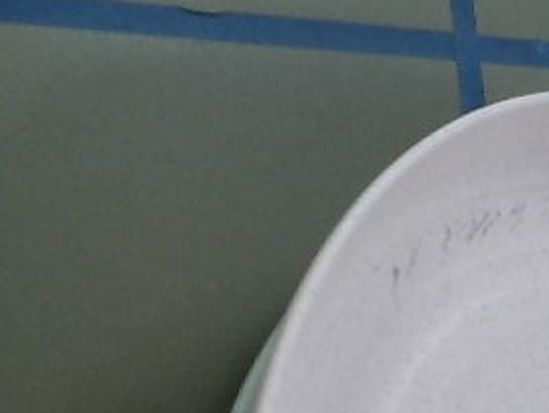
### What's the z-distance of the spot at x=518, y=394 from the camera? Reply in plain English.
The estimated depth of the spot at x=518, y=394 from the camera is 9.5 in.

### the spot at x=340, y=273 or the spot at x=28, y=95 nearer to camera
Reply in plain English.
In this photo, of the spot at x=340, y=273 and the spot at x=28, y=95, the one closer to the camera is the spot at x=340, y=273.

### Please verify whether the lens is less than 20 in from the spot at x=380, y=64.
yes

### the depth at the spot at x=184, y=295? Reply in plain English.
In camera coordinates, the spot at x=184, y=295 has a depth of 10.1 in.

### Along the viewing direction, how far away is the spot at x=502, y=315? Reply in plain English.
The distance from the camera to the spot at x=502, y=315 is 9.6 in.

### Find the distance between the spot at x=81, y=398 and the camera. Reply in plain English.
The depth of the spot at x=81, y=398 is 9.4 in.

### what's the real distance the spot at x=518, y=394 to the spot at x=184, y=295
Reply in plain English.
Going straight from the spot at x=518, y=394 to the spot at x=184, y=295 covers 3.5 in.

